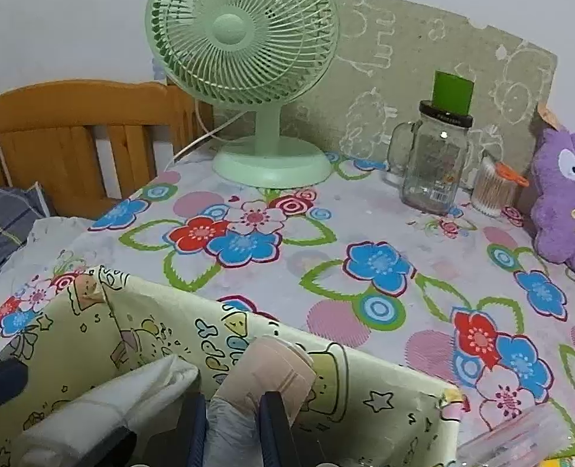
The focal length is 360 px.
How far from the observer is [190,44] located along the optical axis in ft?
1.179

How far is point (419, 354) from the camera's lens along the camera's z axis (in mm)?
271

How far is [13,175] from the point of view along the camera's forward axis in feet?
2.779

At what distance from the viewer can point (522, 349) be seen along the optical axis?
284 mm

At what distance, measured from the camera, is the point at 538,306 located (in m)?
0.340

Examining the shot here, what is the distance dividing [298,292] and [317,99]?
0.392 metres

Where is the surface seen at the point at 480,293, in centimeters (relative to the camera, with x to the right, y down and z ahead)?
(20.7, 5.2, 34.6)

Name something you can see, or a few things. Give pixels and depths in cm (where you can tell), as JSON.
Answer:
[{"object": "glass jar mug", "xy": [435, 164]}, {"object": "purple plush toy", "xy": [568, 197]}, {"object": "green desk fan", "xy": [243, 40], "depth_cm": 34.5}, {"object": "flowered tablecloth", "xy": [382, 262], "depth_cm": 37.0}]

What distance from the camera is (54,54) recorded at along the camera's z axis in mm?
639

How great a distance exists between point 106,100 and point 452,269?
68.0 cm

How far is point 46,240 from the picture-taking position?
514 millimetres

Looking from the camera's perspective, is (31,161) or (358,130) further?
(31,161)

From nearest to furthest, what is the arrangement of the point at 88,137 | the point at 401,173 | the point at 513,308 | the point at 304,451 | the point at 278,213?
1. the point at 304,451
2. the point at 513,308
3. the point at 278,213
4. the point at 401,173
5. the point at 88,137

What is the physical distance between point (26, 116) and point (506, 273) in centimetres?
101.7

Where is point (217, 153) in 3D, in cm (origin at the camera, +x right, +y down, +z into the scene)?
(-10.2, -12.3, 54.1)

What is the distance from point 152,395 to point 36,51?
89.0 cm

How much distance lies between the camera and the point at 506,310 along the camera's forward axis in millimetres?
329

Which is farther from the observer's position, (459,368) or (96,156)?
(96,156)
